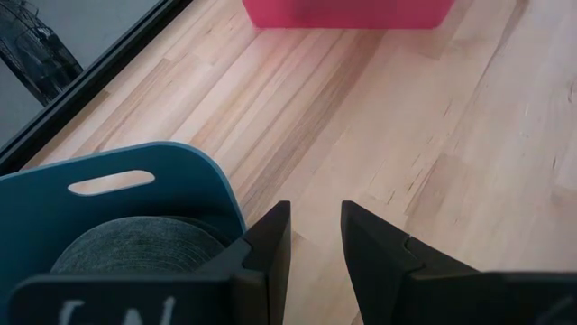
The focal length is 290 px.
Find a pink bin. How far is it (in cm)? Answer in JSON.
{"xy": [285, 13], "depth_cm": 35.2}
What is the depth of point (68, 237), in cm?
24.0
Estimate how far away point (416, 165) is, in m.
0.280
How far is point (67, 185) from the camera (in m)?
0.199
